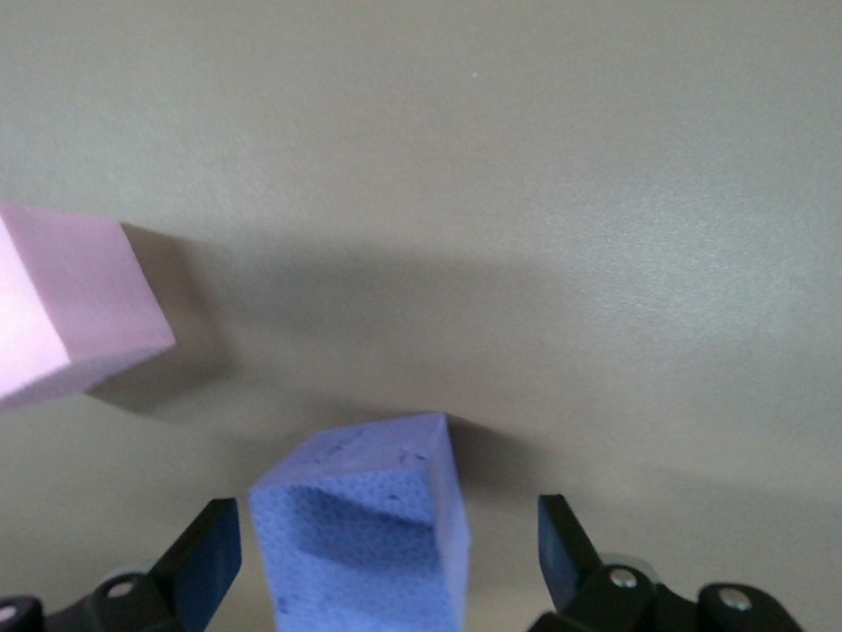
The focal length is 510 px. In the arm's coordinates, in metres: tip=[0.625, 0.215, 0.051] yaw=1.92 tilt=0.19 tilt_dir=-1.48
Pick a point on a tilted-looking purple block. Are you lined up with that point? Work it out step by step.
Tilted-looking purple block: at (362, 527)
Spot straight below the gripper: (390, 503)
Offset right in the picture ~ -0.007 m
Offset up in the picture ~ -0.006 m
Picture right, in the arm's axes = (cos(yaw), sin(yaw)) = (cos(1.92), sin(1.92)) = (-0.342, 0.940)
Picture up, in the arm's axes = (-sin(yaw), cos(yaw)) = (-0.940, -0.342)
Move = offset right * picture right + offset up * picture up = -0.007 * (-0.342, 0.940) + (-0.006) * (-0.940, -0.342) = (0.008, -0.005) m
Goal = tip + move = (0.625, 0.215) + (0.008, -0.005) = (0.633, 0.210) m
Distance to move = sqrt(0.008**2 + (-0.005)**2) = 0.009 m
Lined up (within 0.02 m)? 0.009 < 0.02, so yes
